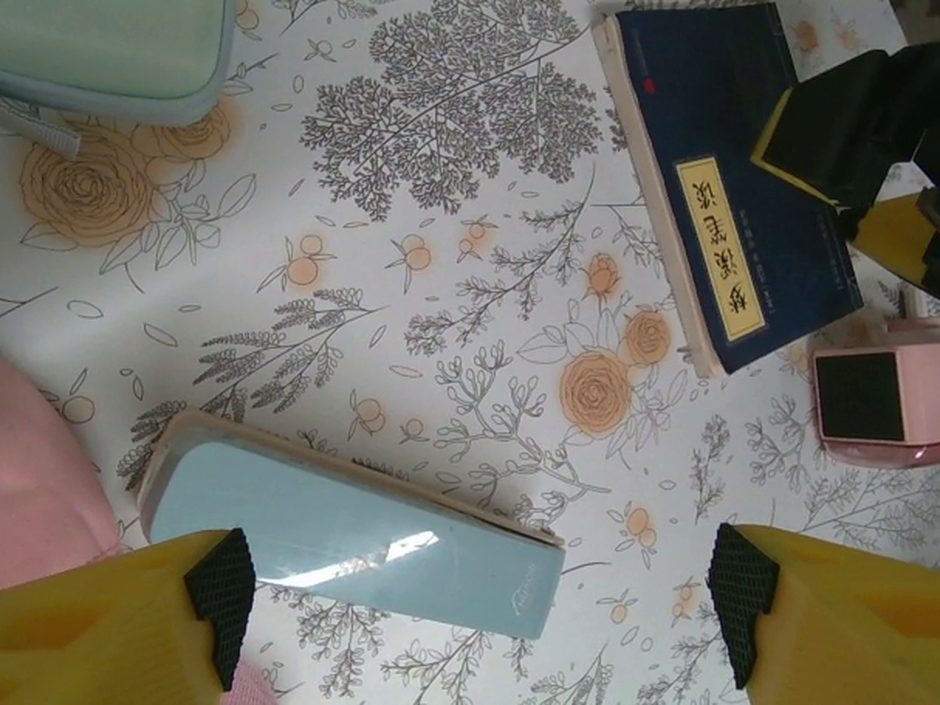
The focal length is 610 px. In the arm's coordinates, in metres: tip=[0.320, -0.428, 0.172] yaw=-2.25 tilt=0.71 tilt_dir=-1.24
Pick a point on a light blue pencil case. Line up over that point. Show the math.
Light blue pencil case: at (360, 527)
Going straight down, the gripper lands at: (354, 492)
Gap right in the picture ~ 0.002 m
Gap up in the picture ~ -0.011 m
Picture right, in the arm's axes = (cos(yaw), sin(yaw)) = (cos(-2.25), sin(-2.25)) = (-0.628, -0.778)
Picture up, in the arm's axes = (-sin(yaw), cos(yaw)) = (0.778, -0.628)
Move = gap right * picture right + gap up * picture up = 0.002 * (-0.628, -0.778) + (-0.011) * (0.778, -0.628) = (-0.010, 0.005) m
Target = tip + move = (0.320, -0.428) + (-0.010, 0.005) = (0.310, -0.423) m
Distance to move = sqrt((-0.010)**2 + 0.005**2) = 0.011 m
Lined up before moving (within 0.02 m)? 0.011 < 0.02, so yes
